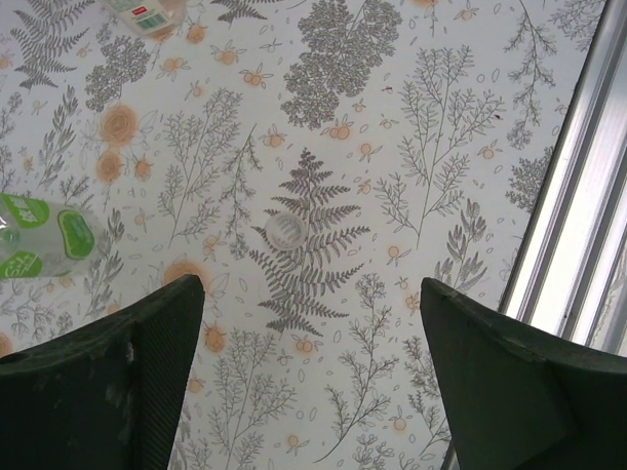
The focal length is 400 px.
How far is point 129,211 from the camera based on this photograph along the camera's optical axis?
0.380 metres

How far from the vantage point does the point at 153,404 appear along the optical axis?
10.0 centimetres

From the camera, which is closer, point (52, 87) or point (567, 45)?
point (567, 45)

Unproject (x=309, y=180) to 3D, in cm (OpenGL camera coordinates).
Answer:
(-0.4, 4.7, -34.7)

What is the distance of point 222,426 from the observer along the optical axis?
34.7cm

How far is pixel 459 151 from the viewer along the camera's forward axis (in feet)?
1.063

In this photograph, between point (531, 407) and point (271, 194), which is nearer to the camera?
point (531, 407)

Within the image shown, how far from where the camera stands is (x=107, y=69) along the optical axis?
15.67 inches

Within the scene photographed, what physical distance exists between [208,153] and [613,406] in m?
0.356

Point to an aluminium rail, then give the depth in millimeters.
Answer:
[587, 192], 304 millimeters

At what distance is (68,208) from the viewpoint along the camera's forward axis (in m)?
0.353

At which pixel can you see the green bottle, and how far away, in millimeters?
(33, 244), 299 millimeters

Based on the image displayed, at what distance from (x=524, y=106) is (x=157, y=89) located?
0.327m

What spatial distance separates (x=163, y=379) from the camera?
10.6 cm

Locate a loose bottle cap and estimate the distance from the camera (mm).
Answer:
(286, 230), 348 mm

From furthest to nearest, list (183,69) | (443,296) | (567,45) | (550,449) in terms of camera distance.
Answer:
(183,69), (567,45), (443,296), (550,449)

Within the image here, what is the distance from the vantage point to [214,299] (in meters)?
0.356

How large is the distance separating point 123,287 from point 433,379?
287 millimetres

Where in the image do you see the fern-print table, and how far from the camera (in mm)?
(413, 141), 332 mm

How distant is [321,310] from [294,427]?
10.0cm

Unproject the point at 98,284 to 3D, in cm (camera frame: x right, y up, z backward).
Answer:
(-20.8, -4.8, -38.2)
